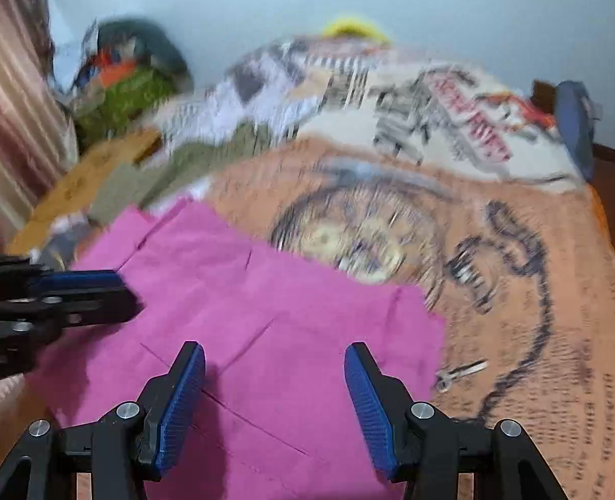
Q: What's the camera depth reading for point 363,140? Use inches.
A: about 13.1 inches
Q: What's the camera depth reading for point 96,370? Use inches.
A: about 5.1 inches
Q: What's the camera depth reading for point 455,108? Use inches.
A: about 15.2 inches
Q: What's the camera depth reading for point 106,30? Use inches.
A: about 43.0 inches
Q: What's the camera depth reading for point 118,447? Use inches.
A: about 2.0 inches
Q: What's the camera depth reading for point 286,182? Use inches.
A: about 10.9 inches
